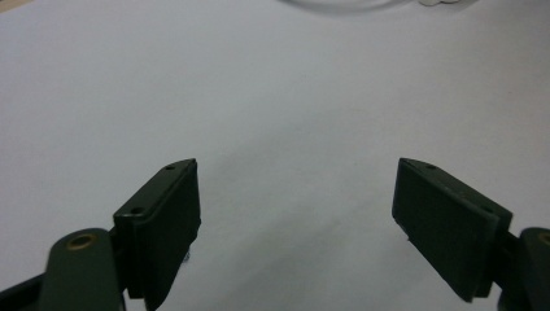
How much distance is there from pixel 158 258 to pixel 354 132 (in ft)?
0.41

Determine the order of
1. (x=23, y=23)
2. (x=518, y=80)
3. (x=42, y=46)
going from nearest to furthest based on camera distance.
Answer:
(x=518, y=80) < (x=42, y=46) < (x=23, y=23)

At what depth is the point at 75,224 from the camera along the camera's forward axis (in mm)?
150

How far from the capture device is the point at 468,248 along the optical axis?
67 millimetres

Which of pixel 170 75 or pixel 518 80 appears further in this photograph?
pixel 170 75

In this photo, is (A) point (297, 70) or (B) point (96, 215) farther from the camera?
(A) point (297, 70)

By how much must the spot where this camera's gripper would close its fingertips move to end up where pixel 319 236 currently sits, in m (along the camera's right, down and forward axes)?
(0.011, 0.030, 0.018)

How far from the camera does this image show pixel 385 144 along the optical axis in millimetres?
153

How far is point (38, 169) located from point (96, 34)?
0.14m

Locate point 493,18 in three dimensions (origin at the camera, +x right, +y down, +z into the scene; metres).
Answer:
(0.154, -0.097, 0.197)

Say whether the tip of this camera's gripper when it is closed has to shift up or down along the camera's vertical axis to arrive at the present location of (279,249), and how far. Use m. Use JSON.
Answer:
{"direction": "down", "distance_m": 0.036}

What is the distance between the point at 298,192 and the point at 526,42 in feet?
0.59

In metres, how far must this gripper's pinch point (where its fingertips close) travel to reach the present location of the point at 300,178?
0.04

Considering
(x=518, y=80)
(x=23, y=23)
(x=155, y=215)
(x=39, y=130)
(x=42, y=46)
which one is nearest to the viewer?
(x=155, y=215)

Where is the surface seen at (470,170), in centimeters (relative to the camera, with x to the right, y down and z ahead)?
(9.8, 0.7, 14.0)

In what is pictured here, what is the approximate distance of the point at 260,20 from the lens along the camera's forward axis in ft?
0.75

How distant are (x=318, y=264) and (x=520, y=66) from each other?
0.17 m

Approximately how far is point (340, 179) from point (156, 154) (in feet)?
0.35

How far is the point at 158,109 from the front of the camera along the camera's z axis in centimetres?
18.7

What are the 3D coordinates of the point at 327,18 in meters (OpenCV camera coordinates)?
(0.041, -0.107, 0.219)

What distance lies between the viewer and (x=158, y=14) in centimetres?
25.1

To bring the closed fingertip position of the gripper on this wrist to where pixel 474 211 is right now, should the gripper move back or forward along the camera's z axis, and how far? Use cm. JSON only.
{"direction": "back", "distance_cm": 4.8}

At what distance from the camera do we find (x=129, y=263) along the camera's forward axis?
6.5 cm

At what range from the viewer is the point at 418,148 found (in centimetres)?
15.0

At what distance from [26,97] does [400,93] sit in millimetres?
266

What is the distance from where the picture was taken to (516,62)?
6.83 inches

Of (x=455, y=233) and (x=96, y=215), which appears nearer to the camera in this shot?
(x=455, y=233)
